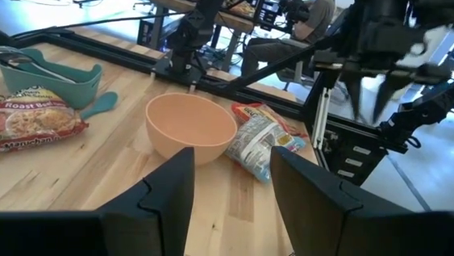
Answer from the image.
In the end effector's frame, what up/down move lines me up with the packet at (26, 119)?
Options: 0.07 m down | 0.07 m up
0.07 m down

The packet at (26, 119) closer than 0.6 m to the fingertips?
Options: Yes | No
Yes

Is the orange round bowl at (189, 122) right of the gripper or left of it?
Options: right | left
left

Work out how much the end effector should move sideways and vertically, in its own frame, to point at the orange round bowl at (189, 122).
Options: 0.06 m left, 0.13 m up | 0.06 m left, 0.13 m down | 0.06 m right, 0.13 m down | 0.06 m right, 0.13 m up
0.06 m left, 0.13 m down

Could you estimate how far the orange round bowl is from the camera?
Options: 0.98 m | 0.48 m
0.48 m

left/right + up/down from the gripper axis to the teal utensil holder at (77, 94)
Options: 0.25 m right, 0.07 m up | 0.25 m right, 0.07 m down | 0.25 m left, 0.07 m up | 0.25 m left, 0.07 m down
0.25 m left, 0.07 m down

